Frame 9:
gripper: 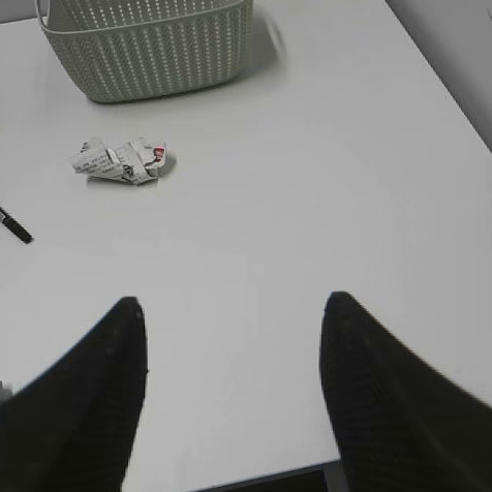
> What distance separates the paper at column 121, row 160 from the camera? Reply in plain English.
Maybe 433 mm.
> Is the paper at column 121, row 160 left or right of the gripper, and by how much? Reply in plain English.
I'd say 91 mm left.
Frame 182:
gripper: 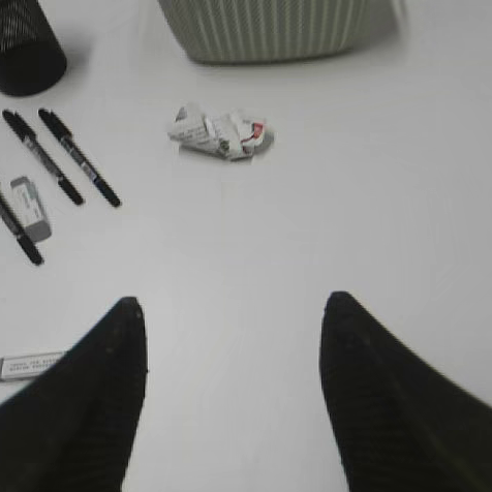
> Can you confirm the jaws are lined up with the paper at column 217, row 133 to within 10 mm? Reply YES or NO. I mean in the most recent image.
NO
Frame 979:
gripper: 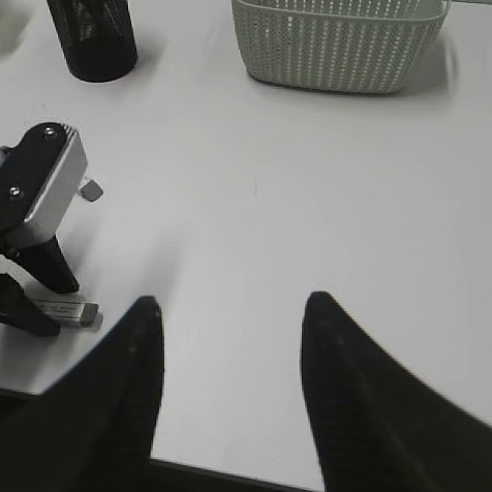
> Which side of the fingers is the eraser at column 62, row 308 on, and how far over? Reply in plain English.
Something like 116 mm left.
